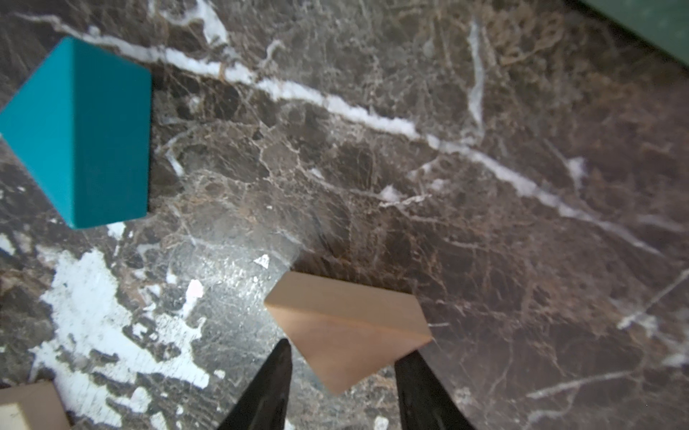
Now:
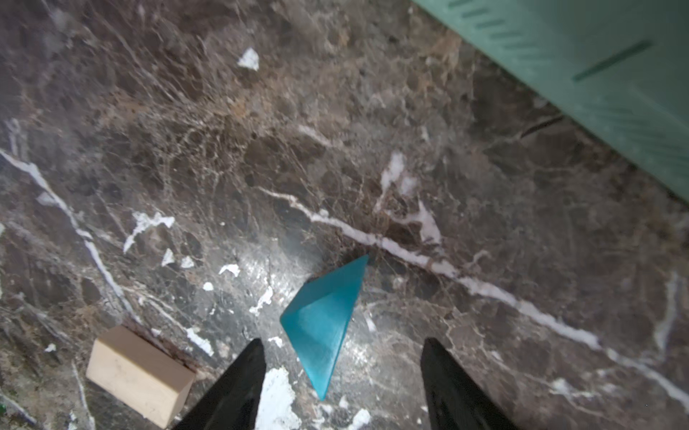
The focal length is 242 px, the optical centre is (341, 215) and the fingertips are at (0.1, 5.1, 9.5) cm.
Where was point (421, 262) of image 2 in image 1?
[213, 71]
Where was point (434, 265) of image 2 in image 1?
[228, 72]
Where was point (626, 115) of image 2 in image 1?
out of view
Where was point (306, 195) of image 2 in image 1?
[70, 12]
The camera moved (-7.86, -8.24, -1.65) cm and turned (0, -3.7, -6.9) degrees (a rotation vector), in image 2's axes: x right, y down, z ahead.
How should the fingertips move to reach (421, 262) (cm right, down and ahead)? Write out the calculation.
Same point in image 1: (213, 71)
Lens distortion: small
Corrected for the turn = (213, 71) rotated by (0, 3.7, 6.9) degrees = (250, 62)
Parallax in y = 62 - 262 = -200 px
Pixels from centre = 62 - 215 = -153 px
Depth = (focal length × move down - pixels from centre × move ahead) / parallax = (242 × (-8.24) - (-153) × (-1.65)) / (-200) = (-1994.08 - 252.45) / (-200) = -2246.53 / (-200) = 11.2 cm
Right of the camera ≈ 3.7 cm
Down from the camera ≈ 2.0 cm
Offset = (right, down, depth) - fingertips = (3.7, 2.0, 11.2) - (0.1, 5.1, 9.5) = (3.6, -3.1, 1.7) cm
Between the fingers? no
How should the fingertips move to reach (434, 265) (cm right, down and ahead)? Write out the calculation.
Same point in image 1: (228, 72)
Lens distortion: small
Corrected for the turn = (228, 72) rotated by (0, 3.7, 6.9) degrees = (264, 64)
Parallax in y = 64 - 265 = -201 px
Pixels from centre = 64 - 215 = -151 px
Depth = (focal length × move down - pixels from centre × move ahead) / parallax = (242 × (-8.24) - (-151) × (-1.65)) / (-201) = (-1994.08 - 249.15) / (-201) = -2243.23 / (-201) = 11.2 cm
Right of the camera ≈ 4.3 cm
Down from the camera ≈ 2.1 cm
Offset = (right, down, depth) - fingertips = (4.3, 2.1, 11.2) - (0.1, 5.1, 9.5) = (4.2, -3.0, 1.7) cm
Between the fingers? no
